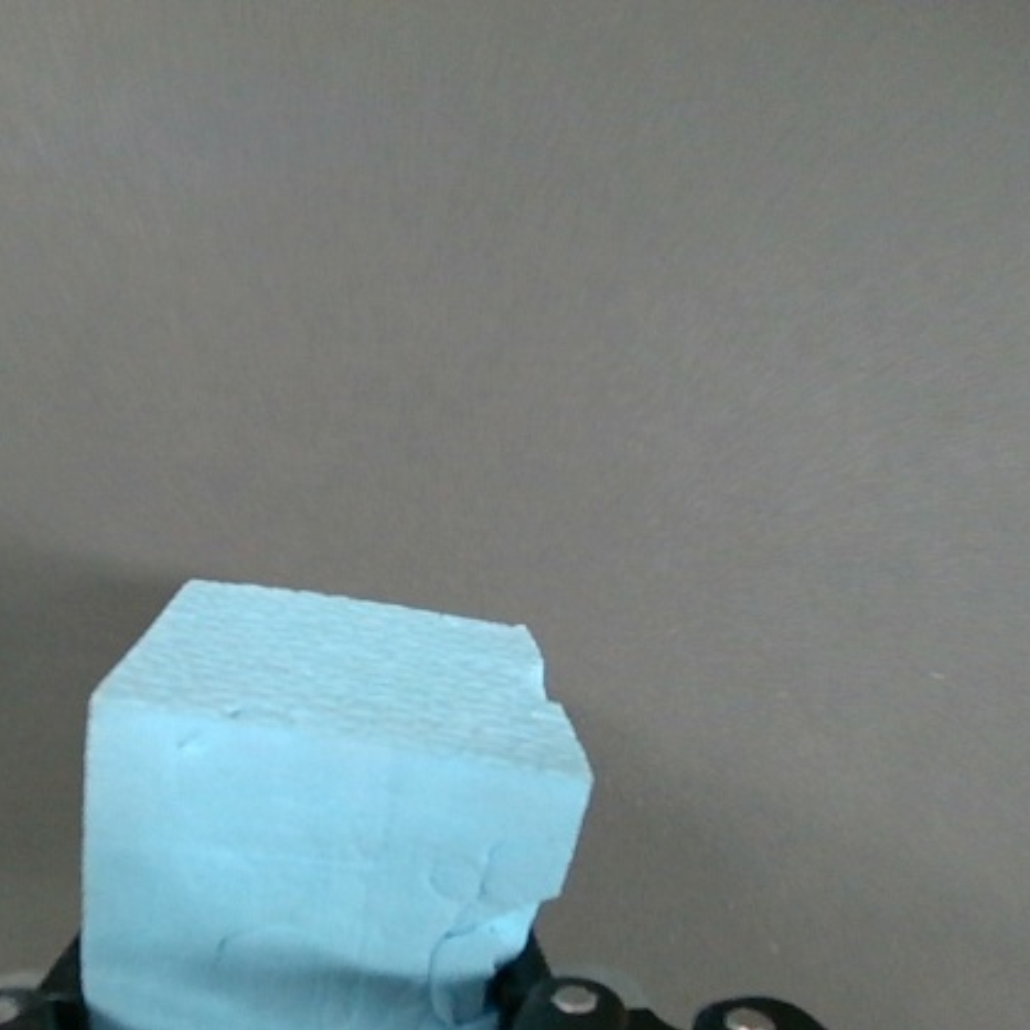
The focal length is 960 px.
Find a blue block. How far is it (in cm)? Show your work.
Position in the image: (338, 785)
Edges: (84, 856), (536, 906)
Size in the image = sqrt((536 - 84)**2 + (906 - 856)**2) = 455 px
True size ~ 5.8 cm
Depth = focal length * true size / size in the image = 960 * 5.8 / 455 = 12.2 cm
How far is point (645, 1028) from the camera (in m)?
0.118
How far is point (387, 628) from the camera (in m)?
0.172
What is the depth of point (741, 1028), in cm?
10.8
